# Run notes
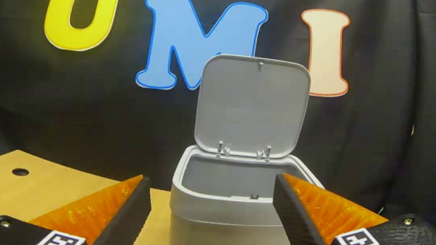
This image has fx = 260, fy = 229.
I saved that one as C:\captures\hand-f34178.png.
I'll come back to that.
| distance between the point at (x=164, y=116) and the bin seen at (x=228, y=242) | 0.485 m |
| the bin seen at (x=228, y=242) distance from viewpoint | 0.308 m |
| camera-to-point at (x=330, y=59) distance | 0.687 m |
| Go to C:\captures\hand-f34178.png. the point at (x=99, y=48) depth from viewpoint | 0.655 m |
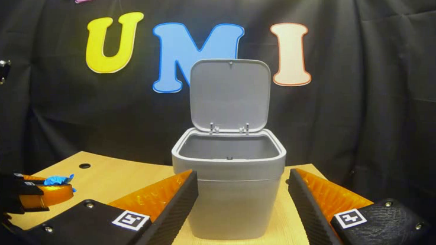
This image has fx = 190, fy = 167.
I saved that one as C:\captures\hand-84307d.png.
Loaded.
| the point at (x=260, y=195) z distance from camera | 0.321 m |
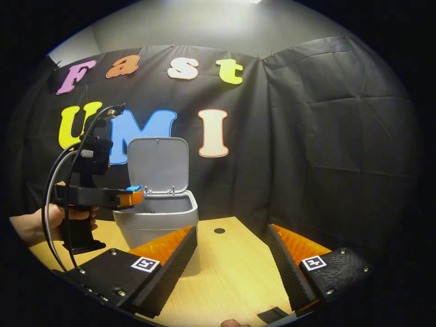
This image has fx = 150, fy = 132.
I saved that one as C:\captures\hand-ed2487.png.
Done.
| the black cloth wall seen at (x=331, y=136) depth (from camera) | 0.539 m |
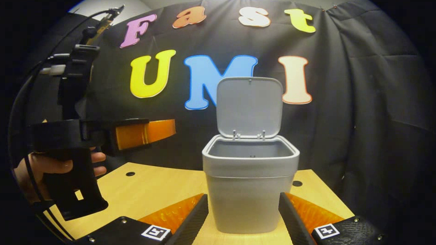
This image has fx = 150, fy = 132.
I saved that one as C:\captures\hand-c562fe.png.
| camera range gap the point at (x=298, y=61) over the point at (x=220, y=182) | 0.344 m |
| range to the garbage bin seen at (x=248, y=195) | 0.265 m |
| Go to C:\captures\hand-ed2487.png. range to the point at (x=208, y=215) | 0.796 m |
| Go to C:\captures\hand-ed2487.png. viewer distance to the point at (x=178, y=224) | 0.289 m |
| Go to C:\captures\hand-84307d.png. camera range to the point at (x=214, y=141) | 0.486 m |
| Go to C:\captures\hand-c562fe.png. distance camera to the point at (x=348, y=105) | 0.584 m |
